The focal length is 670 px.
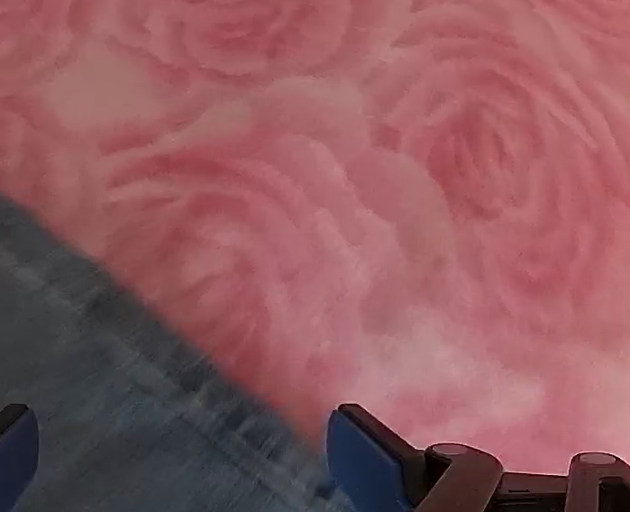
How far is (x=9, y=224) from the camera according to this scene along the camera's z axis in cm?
18.5

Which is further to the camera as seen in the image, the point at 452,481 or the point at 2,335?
the point at 2,335

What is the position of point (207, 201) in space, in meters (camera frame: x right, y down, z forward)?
(-0.032, -0.016, 0.198)

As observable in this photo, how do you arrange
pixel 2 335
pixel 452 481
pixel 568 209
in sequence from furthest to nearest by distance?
pixel 568 209, pixel 2 335, pixel 452 481

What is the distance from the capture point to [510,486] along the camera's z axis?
0.293 feet

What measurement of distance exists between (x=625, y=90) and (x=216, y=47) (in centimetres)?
15.2

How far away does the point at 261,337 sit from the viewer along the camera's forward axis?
0.184 metres

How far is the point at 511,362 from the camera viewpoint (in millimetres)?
189

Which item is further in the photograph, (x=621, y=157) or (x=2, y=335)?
(x=621, y=157)

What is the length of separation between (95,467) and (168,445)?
0.77 inches

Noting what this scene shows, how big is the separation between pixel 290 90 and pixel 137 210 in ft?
0.214

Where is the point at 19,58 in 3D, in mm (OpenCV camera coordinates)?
(-102, -71, 214)

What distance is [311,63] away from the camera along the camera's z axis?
8.79 inches

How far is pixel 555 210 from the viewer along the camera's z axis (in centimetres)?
20.9

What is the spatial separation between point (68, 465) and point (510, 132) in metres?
0.171

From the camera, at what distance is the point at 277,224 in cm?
19.9

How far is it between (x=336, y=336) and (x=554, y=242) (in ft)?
0.252

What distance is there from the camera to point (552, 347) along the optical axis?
0.628ft

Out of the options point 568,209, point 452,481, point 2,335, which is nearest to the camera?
point 452,481

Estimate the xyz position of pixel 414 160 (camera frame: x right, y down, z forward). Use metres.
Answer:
(0.032, -0.030, 0.212)

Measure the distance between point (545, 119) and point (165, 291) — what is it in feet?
0.461

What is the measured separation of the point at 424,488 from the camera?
0.321ft

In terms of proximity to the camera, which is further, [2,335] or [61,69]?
[61,69]
